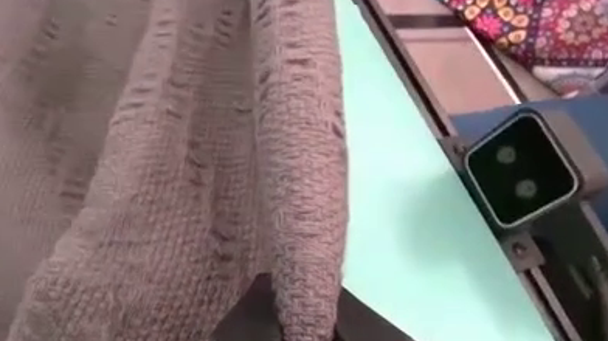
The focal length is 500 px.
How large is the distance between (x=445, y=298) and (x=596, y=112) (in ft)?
2.115

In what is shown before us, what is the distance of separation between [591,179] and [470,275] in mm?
66

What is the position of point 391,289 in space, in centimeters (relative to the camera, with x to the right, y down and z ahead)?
(3.7, 5.2, 21.9)

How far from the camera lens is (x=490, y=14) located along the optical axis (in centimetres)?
223.8

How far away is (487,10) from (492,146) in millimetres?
2197

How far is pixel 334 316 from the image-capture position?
8.2 centimetres

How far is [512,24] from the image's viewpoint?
2163 mm

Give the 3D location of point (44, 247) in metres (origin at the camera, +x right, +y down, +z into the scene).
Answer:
(-0.088, 0.026, 0.160)

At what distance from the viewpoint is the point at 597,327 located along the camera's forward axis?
0.242m

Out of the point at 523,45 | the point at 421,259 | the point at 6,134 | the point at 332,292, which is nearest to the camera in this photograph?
the point at 332,292

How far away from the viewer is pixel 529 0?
2.163 metres

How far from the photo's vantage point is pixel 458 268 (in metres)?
0.242

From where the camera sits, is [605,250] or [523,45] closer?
[605,250]

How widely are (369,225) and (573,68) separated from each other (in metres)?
2.047

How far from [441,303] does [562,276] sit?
0.228 ft

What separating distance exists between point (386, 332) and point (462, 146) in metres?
0.216

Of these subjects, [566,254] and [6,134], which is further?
[566,254]

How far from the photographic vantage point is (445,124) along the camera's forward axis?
29.4cm

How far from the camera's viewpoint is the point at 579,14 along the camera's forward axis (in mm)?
2045

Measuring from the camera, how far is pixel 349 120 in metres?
0.263

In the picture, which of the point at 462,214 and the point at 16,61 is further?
the point at 462,214

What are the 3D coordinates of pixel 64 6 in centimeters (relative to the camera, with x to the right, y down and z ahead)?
(-10.9, -7.4, 22.3)

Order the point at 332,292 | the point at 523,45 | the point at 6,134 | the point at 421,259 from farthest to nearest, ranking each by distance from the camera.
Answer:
1. the point at 523,45
2. the point at 421,259
3. the point at 6,134
4. the point at 332,292
